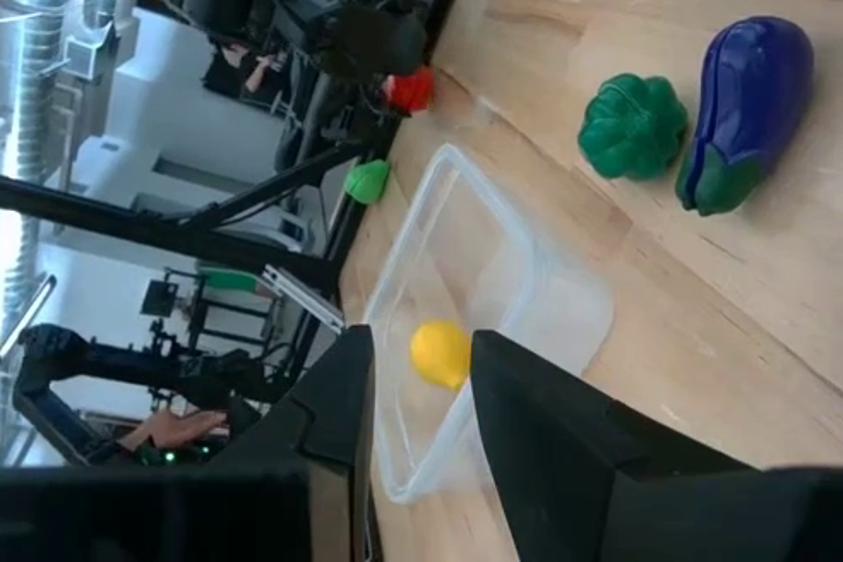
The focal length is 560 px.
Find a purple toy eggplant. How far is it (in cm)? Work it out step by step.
Location: (759, 62)
Edge pixels: (727, 212), (770, 18)
Size in the image = √((770 - 727)² + (212 - 18)²) = 199 px
Actual size ≈ 7.2 cm
Distance from the camera = focal length × actual size / size in the image = 560 × 7.2 / 199 = 20.3 cm
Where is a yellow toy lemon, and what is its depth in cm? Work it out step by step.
Location: (439, 341)
Edge pixels: (441, 321), (441, 384)
Size in the image = 384 - 321 = 63 px
Actual size ≈ 4.3 cm
Distance from the camera = focal length × actual size / size in the image = 560 × 4.3 / 63 = 38.2 cm
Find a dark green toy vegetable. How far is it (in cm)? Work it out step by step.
Location: (636, 117)
Edge pixels: (627, 176), (638, 75)
Size in the image = √((638 - 627)² + (176 - 75)²) = 102 px
Actual size ≈ 4.6 cm
Distance from the camera = focal length × actual size / size in the image = 560 × 4.6 / 102 = 25.3 cm
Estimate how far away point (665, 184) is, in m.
0.268
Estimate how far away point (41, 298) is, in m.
4.459
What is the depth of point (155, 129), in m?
4.846
